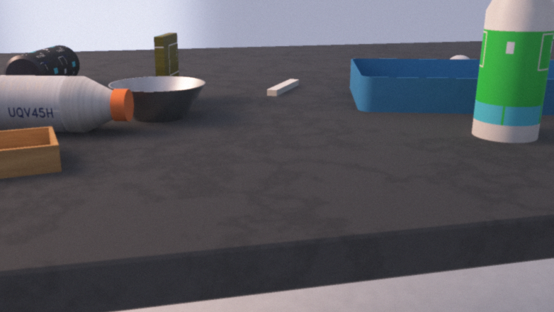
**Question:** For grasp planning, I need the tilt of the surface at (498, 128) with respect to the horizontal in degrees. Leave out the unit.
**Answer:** 90

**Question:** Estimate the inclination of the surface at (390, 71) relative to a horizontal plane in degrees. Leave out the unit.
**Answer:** 90

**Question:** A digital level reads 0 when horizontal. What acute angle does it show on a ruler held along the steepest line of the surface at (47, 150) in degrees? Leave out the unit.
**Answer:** 90

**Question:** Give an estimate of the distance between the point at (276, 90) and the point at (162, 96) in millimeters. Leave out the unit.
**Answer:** 205

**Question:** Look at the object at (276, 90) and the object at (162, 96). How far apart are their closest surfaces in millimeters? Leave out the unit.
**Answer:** 125

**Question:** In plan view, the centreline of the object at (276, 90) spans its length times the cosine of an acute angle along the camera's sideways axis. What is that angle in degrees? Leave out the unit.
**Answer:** 70

